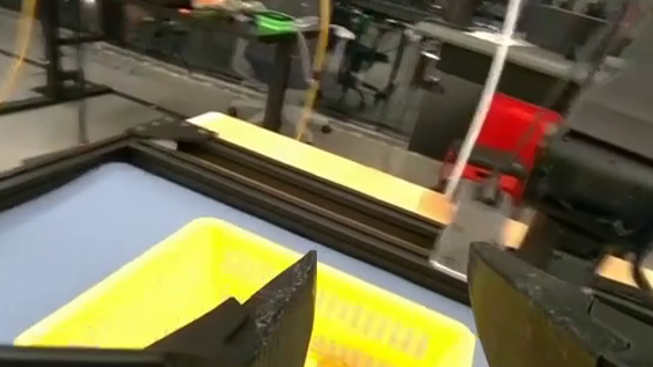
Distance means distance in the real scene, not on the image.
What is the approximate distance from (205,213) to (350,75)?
3080mm

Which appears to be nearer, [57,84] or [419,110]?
[57,84]

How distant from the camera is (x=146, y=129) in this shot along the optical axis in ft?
1.382

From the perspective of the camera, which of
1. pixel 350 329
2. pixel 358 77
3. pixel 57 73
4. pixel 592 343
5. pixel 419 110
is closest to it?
pixel 592 343

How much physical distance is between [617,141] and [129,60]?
3.709 m

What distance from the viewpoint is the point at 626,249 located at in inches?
10.61

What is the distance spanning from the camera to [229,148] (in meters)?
0.428

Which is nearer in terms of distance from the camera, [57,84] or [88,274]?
[88,274]

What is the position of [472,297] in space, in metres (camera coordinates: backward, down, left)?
(-0.100, 0.026, -0.034)

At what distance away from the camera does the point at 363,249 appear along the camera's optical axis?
337mm

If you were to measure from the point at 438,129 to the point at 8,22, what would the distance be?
3516 millimetres

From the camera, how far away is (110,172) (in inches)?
14.50

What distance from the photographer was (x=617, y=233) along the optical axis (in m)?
0.261

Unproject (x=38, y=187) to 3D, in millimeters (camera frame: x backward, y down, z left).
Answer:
(-321, 3, 207)

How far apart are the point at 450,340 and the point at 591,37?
679 mm

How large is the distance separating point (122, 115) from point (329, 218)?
2.457 m

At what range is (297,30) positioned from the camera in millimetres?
1814

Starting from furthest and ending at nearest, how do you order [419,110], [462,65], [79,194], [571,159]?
[419,110]
[462,65]
[79,194]
[571,159]

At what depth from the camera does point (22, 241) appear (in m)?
0.279

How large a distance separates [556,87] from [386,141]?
2532 millimetres

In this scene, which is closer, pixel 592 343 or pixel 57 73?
pixel 592 343

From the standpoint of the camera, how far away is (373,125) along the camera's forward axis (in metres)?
3.391

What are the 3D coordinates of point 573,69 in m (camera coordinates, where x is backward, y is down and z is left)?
(-0.627, -0.167, -0.363)
